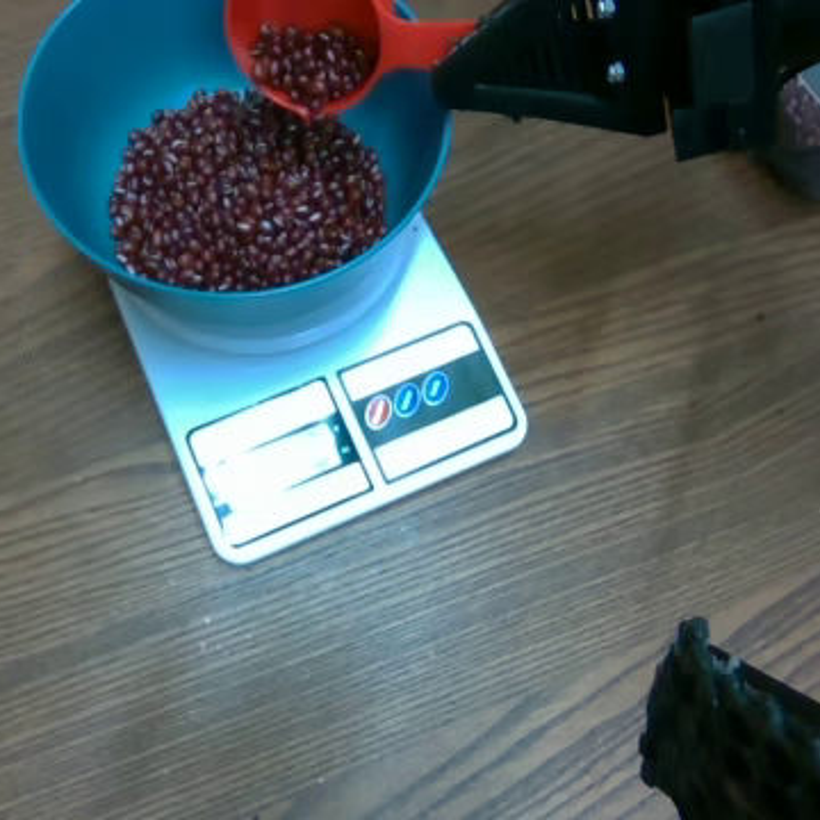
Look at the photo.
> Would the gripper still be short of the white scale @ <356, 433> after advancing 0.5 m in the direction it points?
No
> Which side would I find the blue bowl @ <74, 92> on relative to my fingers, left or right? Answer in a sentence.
Measured against the claw, the blue bowl @ <74, 92> lies left.
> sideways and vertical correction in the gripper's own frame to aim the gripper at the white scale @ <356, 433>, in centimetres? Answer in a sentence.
Aligning the claw with the white scale @ <356, 433> in the tool frame takes 2 cm right and 8 cm down.
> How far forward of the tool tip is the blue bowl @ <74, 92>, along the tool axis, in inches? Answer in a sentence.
To be level with the blue bowl @ <74, 92>, the gripper must still advance 10 in.
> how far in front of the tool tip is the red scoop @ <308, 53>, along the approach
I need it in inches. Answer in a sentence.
The axial distance from the jaws to the red scoop @ <308, 53> is 11 in.
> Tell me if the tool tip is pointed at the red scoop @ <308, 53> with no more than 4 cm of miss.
No
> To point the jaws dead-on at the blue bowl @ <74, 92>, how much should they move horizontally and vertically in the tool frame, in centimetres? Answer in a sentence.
The in-plane displacement from the gripper axis to the blue bowl @ <74, 92> amounts to 10 cm left and 6 cm up.
